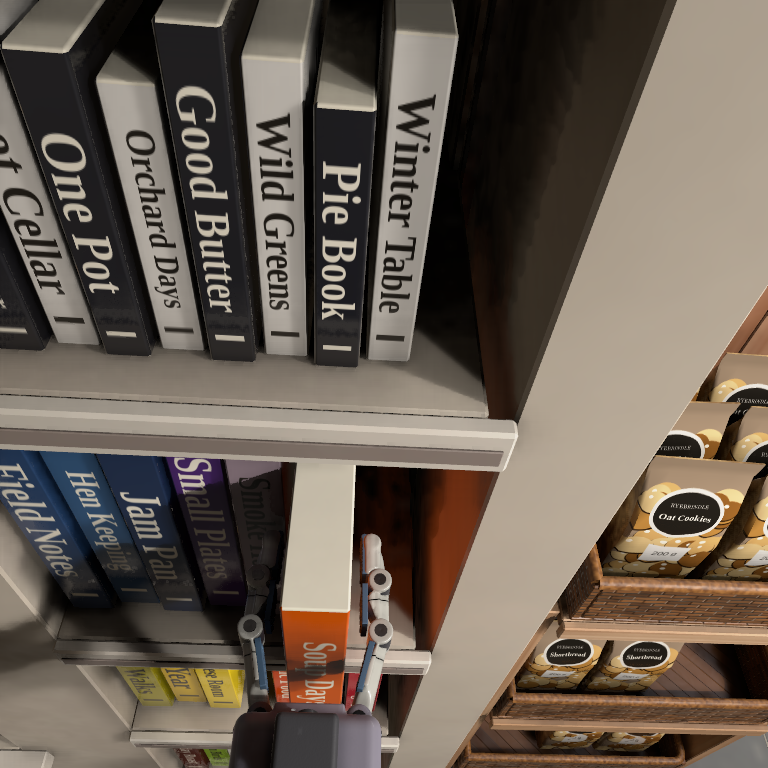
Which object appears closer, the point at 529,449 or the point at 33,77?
the point at 33,77

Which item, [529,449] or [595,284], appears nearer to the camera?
[595,284]

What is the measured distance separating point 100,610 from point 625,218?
0.525m

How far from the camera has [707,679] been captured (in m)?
1.301

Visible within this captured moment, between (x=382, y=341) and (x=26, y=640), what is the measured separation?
0.438 meters

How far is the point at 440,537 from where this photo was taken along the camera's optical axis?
1.788 ft

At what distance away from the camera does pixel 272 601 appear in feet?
1.331

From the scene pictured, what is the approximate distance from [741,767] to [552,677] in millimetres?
970

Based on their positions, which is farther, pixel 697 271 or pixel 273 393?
pixel 273 393

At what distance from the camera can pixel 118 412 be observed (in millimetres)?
306

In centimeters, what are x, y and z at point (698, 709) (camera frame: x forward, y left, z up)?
(119.0, -56.0, -58.0)

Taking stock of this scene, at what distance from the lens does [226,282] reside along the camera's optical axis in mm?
291

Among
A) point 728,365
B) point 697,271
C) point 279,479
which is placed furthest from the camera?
point 728,365

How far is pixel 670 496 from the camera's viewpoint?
2.544ft

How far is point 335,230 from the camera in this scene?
0.887 ft

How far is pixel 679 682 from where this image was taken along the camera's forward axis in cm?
129.4

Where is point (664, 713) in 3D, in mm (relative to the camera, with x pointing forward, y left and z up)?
(1210, -508, -597)

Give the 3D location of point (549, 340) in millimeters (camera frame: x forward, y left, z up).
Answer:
(282, -70, 18)

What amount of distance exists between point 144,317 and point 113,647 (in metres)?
0.355

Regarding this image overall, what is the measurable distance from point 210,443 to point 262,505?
0.129 metres

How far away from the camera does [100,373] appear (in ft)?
1.050

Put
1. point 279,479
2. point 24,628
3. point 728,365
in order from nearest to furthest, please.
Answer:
point 279,479 → point 24,628 → point 728,365

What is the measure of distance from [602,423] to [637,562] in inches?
24.15
